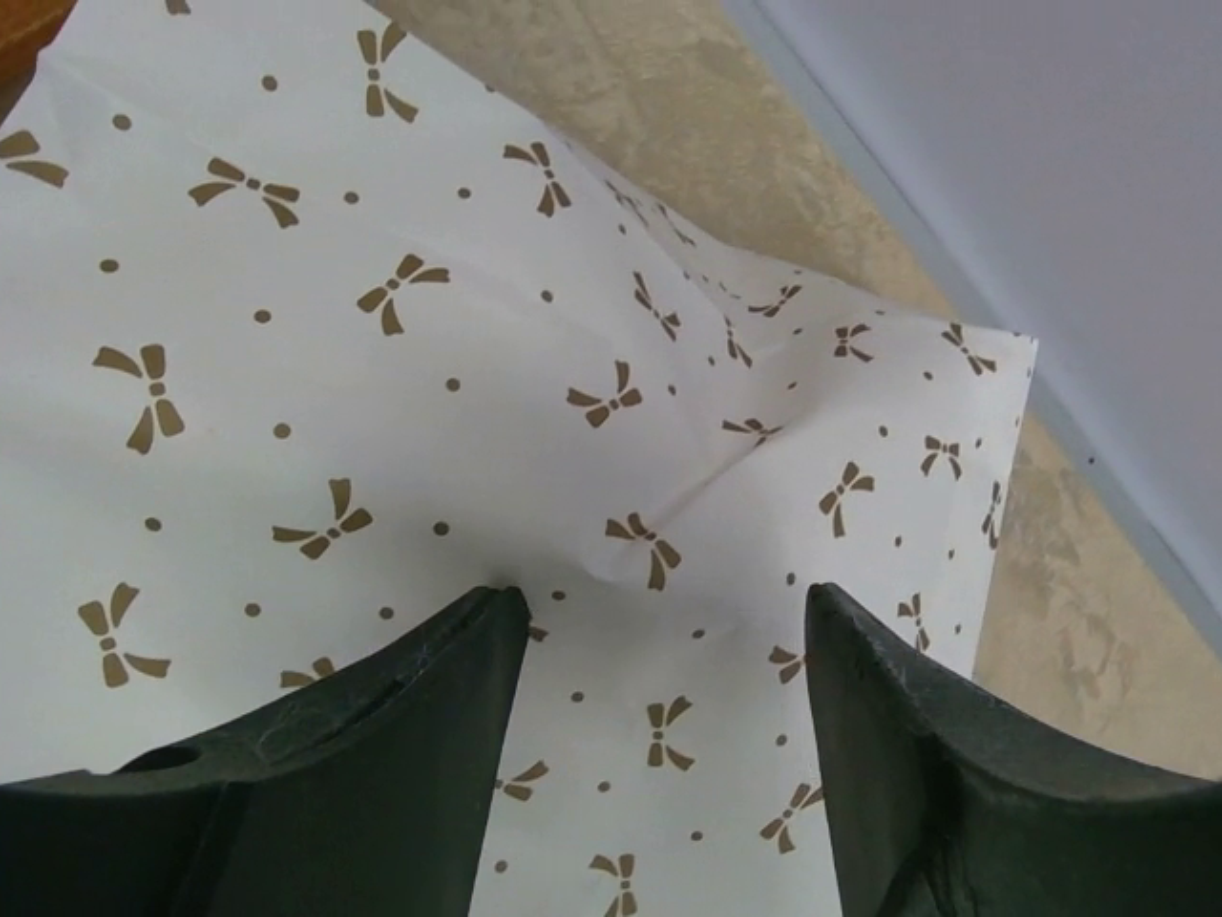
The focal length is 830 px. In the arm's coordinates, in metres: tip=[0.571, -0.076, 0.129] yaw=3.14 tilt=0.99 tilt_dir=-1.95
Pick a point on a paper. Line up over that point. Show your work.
Paper: pixel (327, 363)
Going straight down, the gripper lands at: (623, 592)
Gap right in the picture ~ -0.053 m
Gap up in the picture ~ 0.043 m
Picture right, in the arm's axes = (cos(yaw), sin(yaw)) = (cos(3.14), sin(3.14)) = (-1.000, 0.002)
Picture up, in the arm's axes = (-sin(yaw), cos(yaw)) = (-0.002, -1.000)
Move = gap right * picture right + gap up * picture up = -0.053 * (-1.000, 0.002) + 0.043 * (-0.002, -1.000) = (0.053, -0.043) m
New position = tip + move = (0.571, -0.076) + (0.053, -0.043) = (0.624, -0.119) m
Length of the move = sqrt(0.053**2 + (-0.043)**2) = 0.068 m
Lined up already (within 0.02 m)? 0.068 >= 0.02, so no
